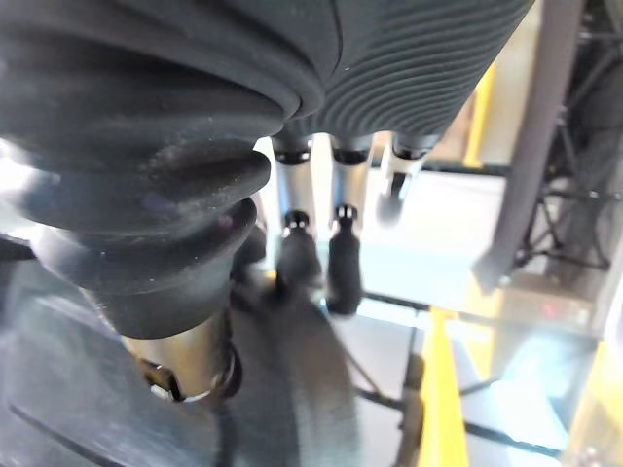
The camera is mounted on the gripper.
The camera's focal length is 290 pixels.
Quick one: depth of the point at (135, 290)?
60 mm
Where along the depth axis is the point at (335, 341), counting from the camera?
114 mm
What's the camera's distance to the point at (316, 83)?
71 mm
Looking at this photo, what's the depth of the point at (416, 89)?
83 mm
Not the pixel distance, the real one: how far is the point at (17, 202) from the point at (271, 340)?
79 mm
